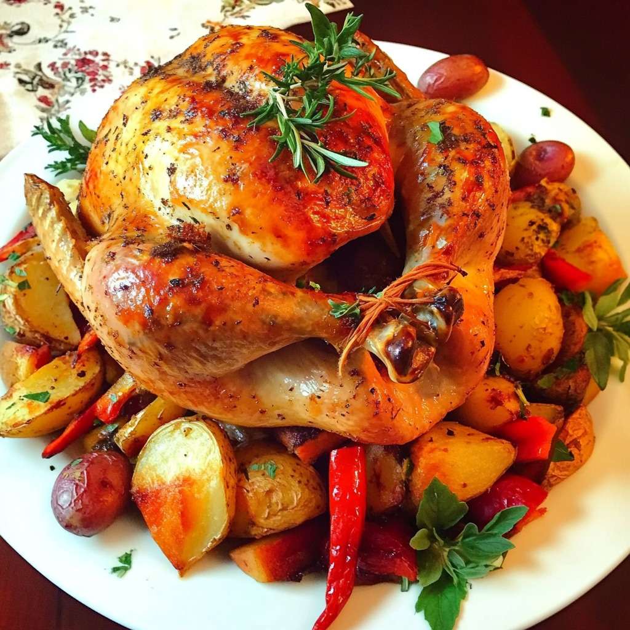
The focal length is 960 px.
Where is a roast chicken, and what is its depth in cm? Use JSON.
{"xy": [267, 226], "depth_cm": 41.0}
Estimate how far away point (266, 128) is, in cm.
42.0
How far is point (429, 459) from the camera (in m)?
0.447
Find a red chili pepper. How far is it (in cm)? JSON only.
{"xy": [507, 499], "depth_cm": 44.7}
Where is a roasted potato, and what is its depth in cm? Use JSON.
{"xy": [186, 488], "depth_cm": 44.0}
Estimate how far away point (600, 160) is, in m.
0.558
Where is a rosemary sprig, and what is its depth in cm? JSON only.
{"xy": [313, 95], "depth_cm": 41.7}
